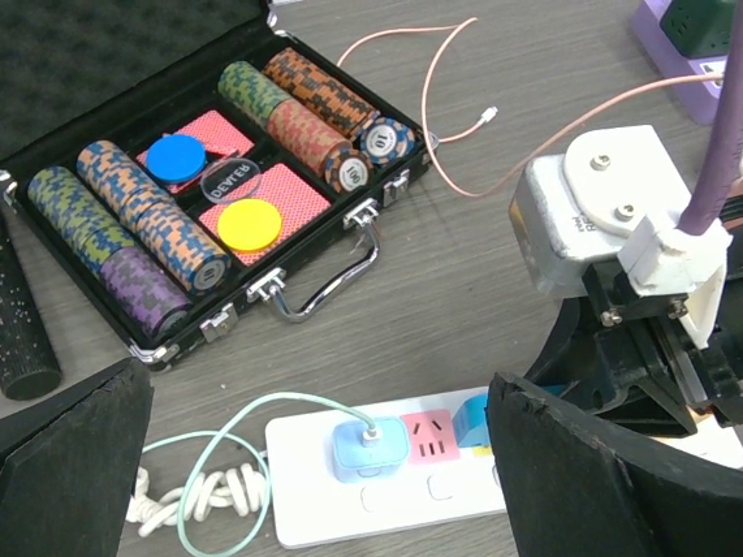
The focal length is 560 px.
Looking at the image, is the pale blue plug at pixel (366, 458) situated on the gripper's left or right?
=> right
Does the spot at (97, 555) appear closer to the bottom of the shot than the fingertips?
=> yes
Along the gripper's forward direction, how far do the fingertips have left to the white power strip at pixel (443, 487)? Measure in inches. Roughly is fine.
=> 2
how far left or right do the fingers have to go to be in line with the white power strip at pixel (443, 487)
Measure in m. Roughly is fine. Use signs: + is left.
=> -0.07
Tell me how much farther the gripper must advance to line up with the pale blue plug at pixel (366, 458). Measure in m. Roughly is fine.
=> 0.06
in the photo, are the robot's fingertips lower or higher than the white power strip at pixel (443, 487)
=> higher
